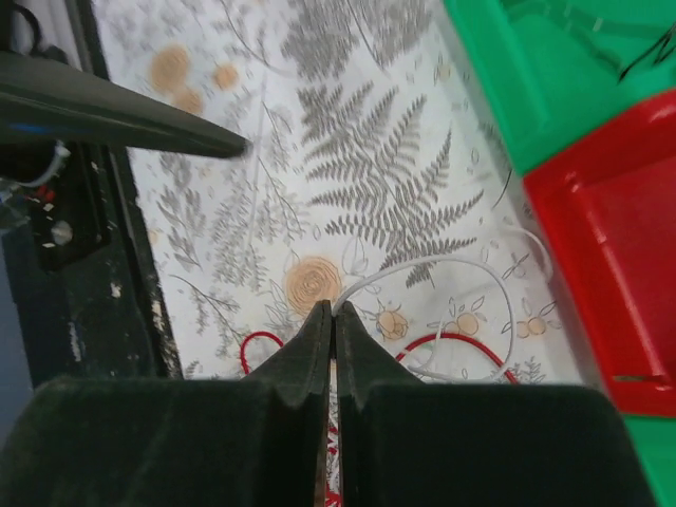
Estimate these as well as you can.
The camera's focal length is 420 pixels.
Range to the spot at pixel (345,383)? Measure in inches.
The distance between the lens and the spot at pixel (345,383) is 3.0 in.
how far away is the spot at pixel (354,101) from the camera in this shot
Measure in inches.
By my estimate, the spot at pixel (354,101) is 10.9 in from the camera.
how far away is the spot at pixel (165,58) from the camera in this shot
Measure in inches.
The depth of the spot at pixel (165,58) is 13.0 in.
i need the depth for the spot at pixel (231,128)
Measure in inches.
The spot at pixel (231,128) lies at roughly 12.0 in from the camera.
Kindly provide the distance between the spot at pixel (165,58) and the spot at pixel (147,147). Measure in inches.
Taking depth into account, the spot at pixel (165,58) and the spot at pixel (147,147) are 11.0 in apart.
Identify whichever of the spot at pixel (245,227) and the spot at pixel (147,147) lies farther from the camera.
Measured from the camera, the farther of the spot at pixel (245,227) and the spot at pixel (147,147) is the spot at pixel (245,227).
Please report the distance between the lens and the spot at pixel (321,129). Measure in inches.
Measured from the camera, the spot at pixel (321,129) is 11.1 in away.
